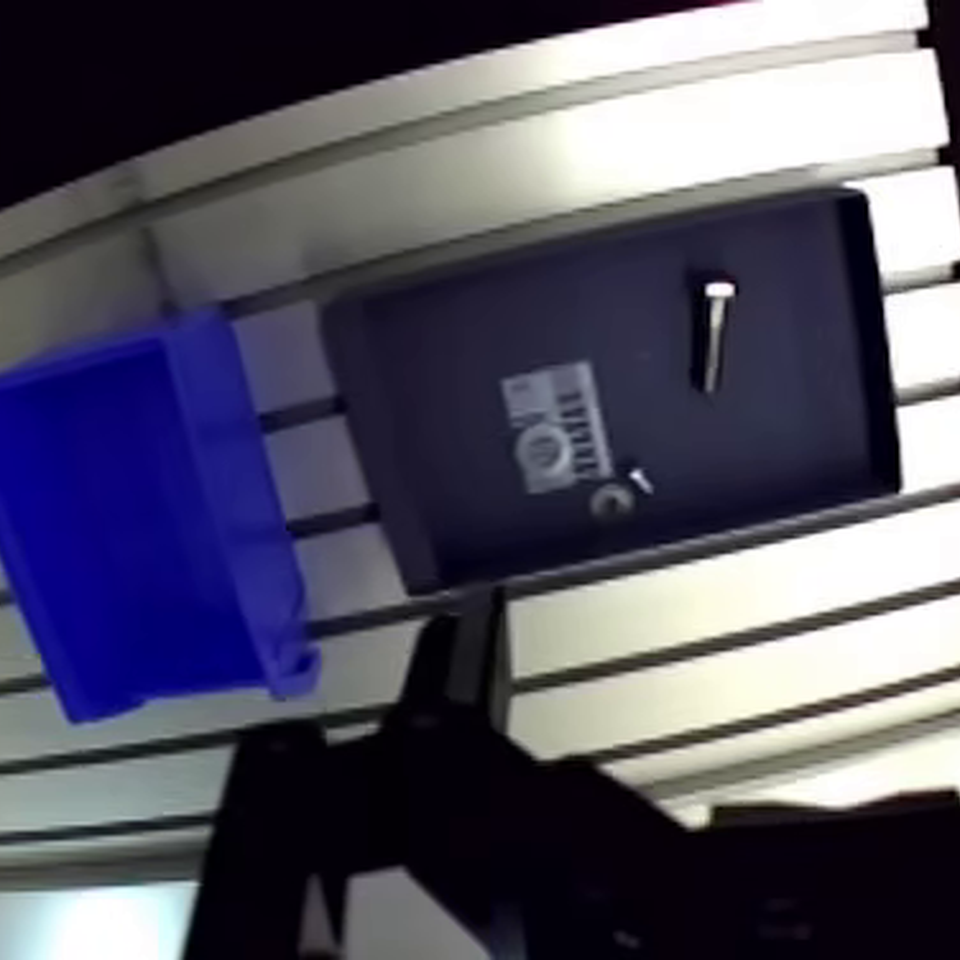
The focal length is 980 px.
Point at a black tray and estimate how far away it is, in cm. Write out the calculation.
Pixel: (802, 435)
Edges: (358, 446), (885, 335)
Apparent size = √((885 − 358)² + (446 − 335)²) = 539 px
Real size ≈ 21.1 cm
Depth = focal length × real size ÷ apparent size = 980 × 21.1 ÷ 539 = 38.4 cm
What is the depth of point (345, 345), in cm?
35.8
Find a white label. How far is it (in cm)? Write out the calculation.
Pixel: (555, 409)
Edges: (544, 368), (569, 485)
Apparent size = √((569 − 544)² + (485 − 368)²) = 120 px
Real size ≈ 5.0 cm
Depth = focal length × real size ÷ apparent size = 980 × 5.0 ÷ 120 = 40.8 cm
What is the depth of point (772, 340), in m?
0.387
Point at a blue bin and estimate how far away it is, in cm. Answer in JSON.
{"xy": [126, 547], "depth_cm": 41.5}
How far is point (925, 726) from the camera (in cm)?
46.8
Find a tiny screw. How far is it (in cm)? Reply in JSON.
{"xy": [637, 478], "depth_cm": 40.2}
